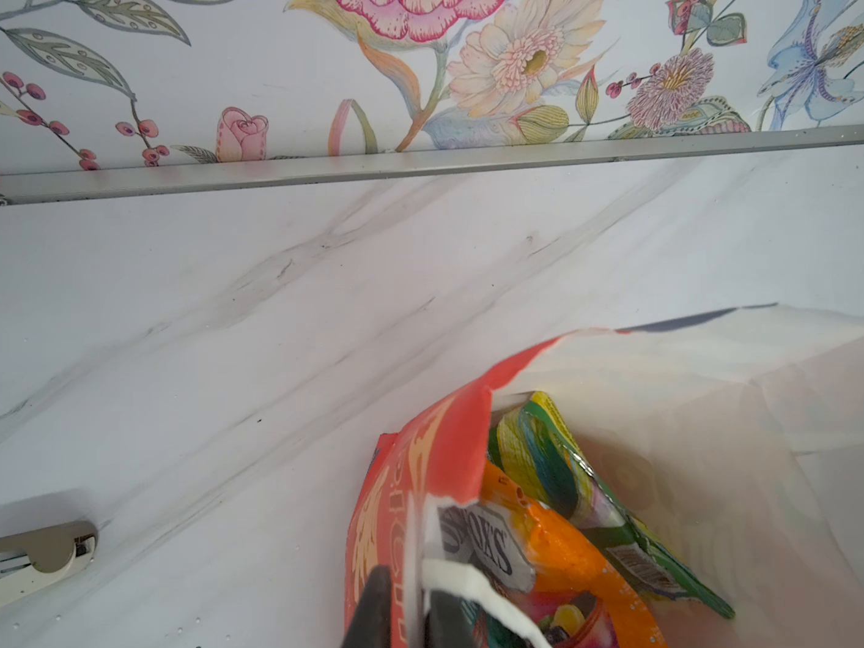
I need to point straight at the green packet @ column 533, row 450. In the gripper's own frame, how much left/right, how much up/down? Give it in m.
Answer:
right by 0.062, down by 0.041
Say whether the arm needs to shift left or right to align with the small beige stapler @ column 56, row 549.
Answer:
left
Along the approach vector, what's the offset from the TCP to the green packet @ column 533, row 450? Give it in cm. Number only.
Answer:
10.0
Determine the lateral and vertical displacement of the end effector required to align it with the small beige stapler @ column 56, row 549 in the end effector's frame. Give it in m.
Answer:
left by 0.225, down by 0.133
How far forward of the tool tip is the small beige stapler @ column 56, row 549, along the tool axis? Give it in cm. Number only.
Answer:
12.1
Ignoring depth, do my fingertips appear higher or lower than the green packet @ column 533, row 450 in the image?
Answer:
lower
